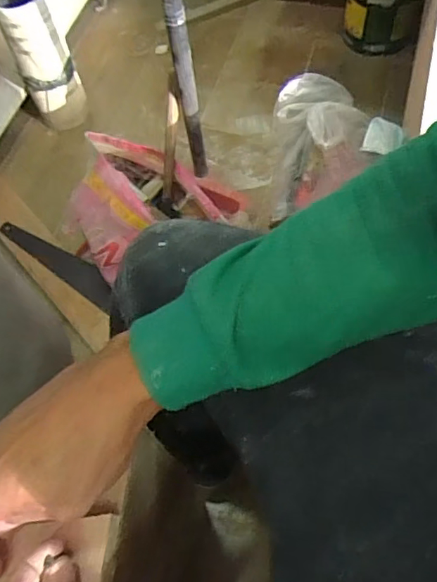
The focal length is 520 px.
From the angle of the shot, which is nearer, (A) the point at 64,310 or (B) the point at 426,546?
(B) the point at 426,546

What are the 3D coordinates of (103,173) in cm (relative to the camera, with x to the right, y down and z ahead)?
(-20.0, -20.3, 89.4)

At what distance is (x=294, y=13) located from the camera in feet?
4.564

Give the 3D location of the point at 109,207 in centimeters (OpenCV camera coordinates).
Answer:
(-18.6, -14.2, 88.0)

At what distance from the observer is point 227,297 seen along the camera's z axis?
30.1cm

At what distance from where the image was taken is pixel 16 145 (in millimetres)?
1198

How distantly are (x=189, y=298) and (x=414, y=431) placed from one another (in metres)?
0.189

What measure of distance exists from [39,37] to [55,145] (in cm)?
25.9

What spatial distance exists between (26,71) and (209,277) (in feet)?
3.245

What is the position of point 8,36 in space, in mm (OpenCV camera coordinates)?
(-416, -505, 1020)

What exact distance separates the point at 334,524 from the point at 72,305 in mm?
778

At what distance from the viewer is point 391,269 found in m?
0.291

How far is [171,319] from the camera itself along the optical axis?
1.010ft

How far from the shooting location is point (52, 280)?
104.4cm

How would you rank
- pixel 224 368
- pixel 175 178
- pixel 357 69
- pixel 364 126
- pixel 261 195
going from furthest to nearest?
pixel 357 69
pixel 261 195
pixel 175 178
pixel 364 126
pixel 224 368

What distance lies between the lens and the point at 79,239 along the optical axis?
3.134 feet

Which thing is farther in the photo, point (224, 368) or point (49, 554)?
point (49, 554)

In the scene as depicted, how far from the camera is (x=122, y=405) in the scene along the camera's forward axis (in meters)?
0.302

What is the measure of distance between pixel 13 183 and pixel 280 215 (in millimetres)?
700

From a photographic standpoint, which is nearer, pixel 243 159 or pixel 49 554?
pixel 49 554

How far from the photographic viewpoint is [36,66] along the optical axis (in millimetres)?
1084

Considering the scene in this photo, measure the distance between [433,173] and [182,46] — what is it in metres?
0.609

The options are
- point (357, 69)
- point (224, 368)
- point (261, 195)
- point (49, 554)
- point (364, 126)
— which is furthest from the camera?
point (357, 69)
